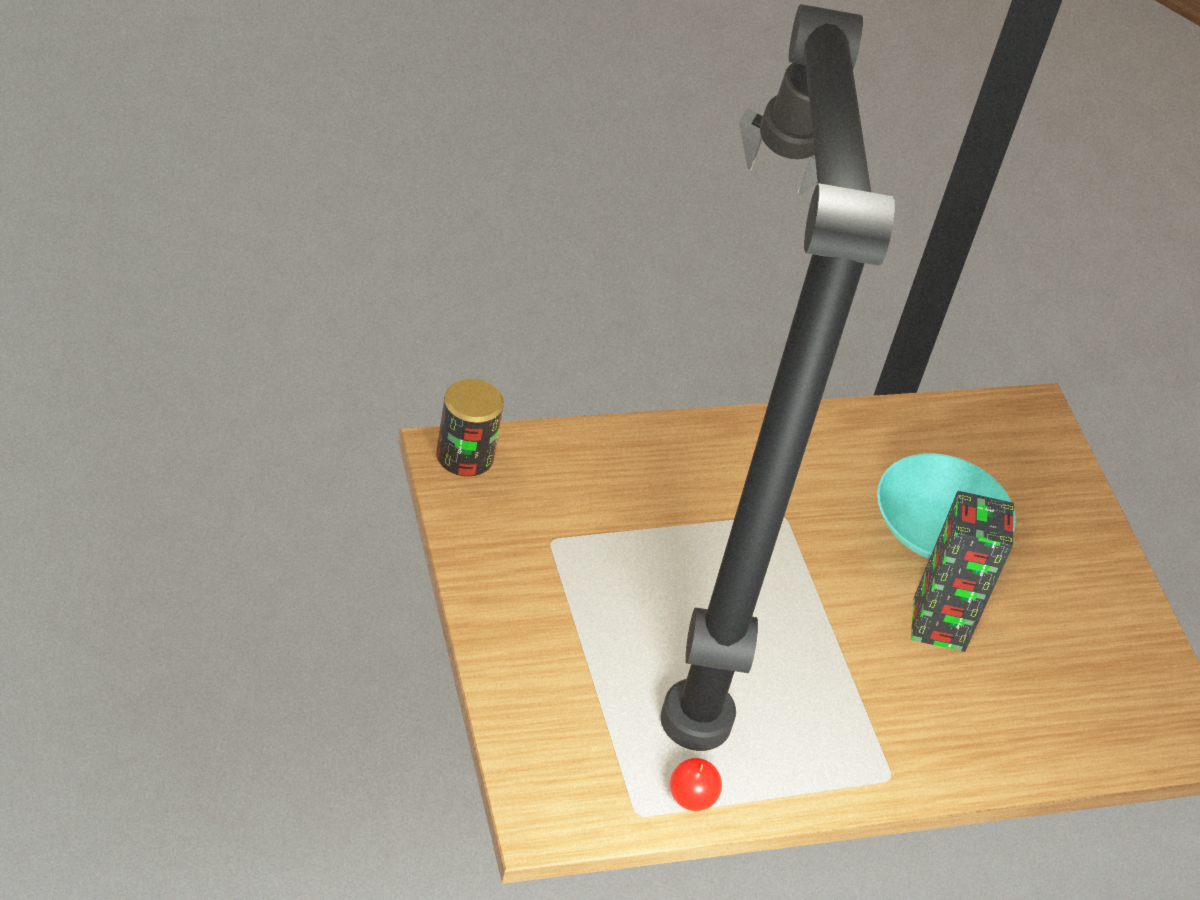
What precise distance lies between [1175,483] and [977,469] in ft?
5.179

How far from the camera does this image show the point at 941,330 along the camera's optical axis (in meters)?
4.490

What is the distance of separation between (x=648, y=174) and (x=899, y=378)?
0.889 metres

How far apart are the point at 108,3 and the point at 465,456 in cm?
246.3

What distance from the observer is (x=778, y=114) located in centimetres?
253.4

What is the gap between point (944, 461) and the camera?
9.367 feet

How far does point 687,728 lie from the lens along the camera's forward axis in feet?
8.226

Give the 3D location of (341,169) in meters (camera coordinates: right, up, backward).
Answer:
(-0.536, 0.582, -4.543)

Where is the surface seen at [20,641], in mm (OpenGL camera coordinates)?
(-958, -316, -3621)

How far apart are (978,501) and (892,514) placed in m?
0.239

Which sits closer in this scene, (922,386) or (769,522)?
(769,522)

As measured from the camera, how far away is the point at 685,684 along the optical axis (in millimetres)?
2509

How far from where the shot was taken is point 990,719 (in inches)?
103.56

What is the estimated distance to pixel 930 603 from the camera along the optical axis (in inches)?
103.97

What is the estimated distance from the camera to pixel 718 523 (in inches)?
109.27

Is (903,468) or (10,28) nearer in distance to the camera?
(903,468)

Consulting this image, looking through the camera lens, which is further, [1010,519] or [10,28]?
[10,28]

